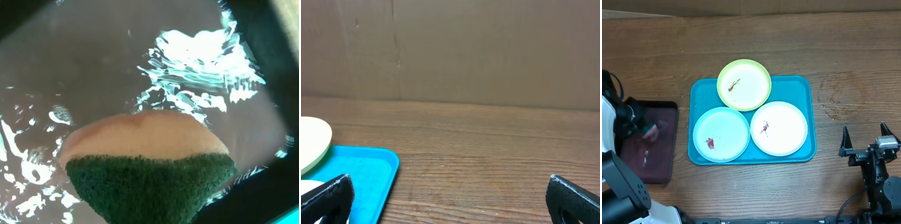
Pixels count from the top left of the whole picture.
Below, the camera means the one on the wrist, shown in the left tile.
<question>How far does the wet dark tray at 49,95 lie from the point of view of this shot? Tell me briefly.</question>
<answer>16 cm or so.</answer>
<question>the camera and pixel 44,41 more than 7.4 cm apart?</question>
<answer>Yes</answer>
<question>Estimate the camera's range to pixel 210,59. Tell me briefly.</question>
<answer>Depth: 16 cm.</answer>
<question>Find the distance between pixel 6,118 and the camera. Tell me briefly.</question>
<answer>Close to 16 cm.</answer>
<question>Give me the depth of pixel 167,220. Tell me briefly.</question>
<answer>Looks like 7 cm.</answer>
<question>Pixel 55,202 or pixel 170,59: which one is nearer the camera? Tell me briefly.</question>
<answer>Pixel 170,59 is nearer the lens.</answer>
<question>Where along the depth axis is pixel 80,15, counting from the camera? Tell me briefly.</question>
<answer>That's 15 cm.</answer>
